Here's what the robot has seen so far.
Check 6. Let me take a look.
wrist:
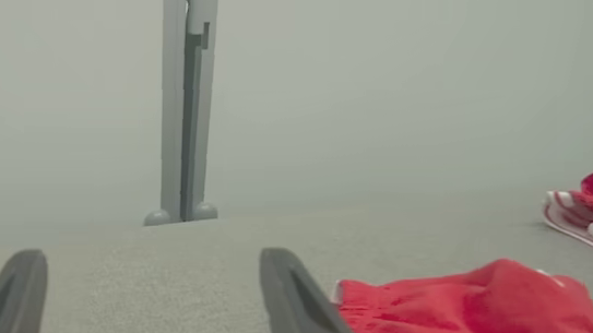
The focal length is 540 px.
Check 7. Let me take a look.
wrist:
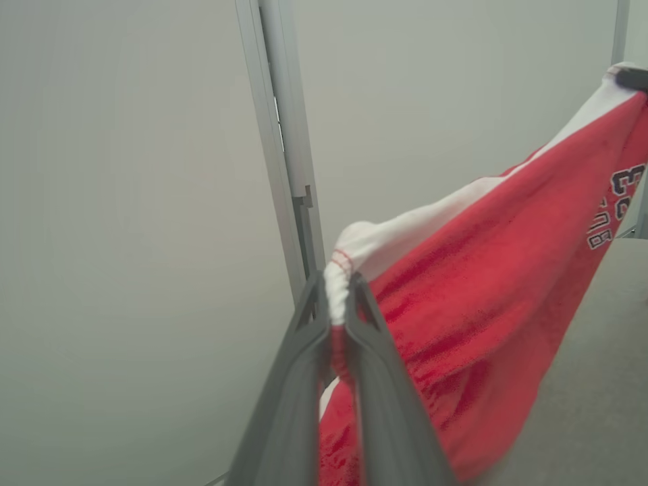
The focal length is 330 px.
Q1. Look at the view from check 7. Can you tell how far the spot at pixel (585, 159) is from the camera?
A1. Around 135 mm.

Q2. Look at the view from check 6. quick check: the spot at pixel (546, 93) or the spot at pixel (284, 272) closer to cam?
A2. The spot at pixel (284, 272).

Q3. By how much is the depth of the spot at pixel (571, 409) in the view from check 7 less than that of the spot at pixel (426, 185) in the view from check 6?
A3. 767 mm.

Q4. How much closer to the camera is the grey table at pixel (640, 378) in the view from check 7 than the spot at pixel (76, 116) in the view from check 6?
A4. 446 mm.

